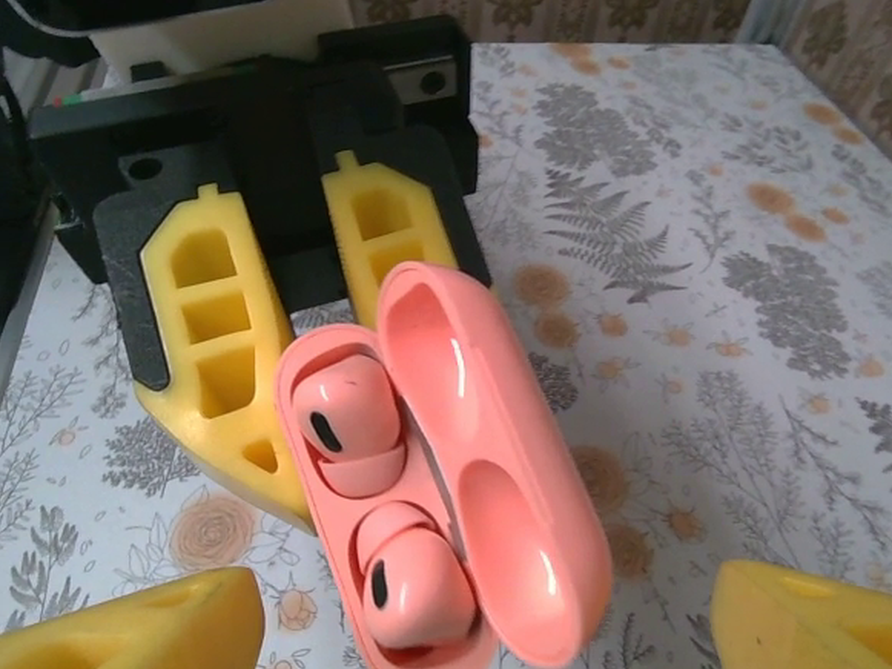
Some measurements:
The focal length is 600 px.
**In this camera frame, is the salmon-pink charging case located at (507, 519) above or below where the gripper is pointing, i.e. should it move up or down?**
up

